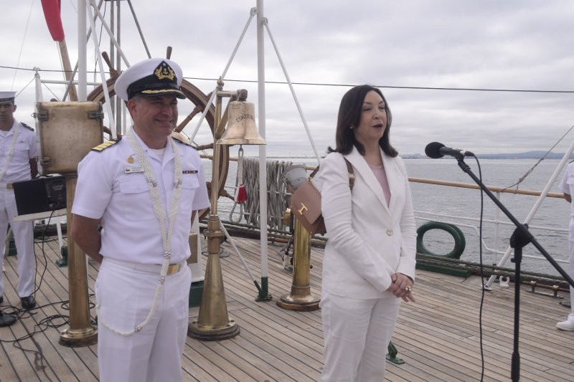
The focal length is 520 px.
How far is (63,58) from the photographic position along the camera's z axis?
4.41 m

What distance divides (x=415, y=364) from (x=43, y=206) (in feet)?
7.90

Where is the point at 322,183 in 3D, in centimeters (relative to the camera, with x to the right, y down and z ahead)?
(13, -3, 194)

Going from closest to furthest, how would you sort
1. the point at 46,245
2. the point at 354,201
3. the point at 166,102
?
the point at 166,102 → the point at 354,201 → the point at 46,245

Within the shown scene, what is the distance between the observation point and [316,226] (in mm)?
2162

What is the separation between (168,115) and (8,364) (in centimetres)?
209

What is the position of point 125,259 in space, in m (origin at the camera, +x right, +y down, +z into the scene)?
(-0.49, 0.21, 1.57)

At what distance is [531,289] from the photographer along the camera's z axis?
14.9ft

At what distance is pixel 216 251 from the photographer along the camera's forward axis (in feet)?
10.8

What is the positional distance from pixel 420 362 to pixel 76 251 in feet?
6.80

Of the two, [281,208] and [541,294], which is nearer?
[541,294]

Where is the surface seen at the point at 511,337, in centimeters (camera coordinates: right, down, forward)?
(148, 96, 343)

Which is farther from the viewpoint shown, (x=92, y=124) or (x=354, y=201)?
(x=92, y=124)

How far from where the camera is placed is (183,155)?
1.79 metres

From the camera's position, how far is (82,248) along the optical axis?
1691mm

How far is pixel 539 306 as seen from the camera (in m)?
4.12

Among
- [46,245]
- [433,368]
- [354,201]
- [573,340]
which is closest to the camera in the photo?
[354,201]

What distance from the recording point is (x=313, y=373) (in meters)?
2.78

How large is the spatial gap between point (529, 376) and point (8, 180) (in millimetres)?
3579

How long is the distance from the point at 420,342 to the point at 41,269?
3.56m

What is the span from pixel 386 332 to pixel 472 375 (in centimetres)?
117

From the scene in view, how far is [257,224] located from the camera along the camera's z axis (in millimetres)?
6562
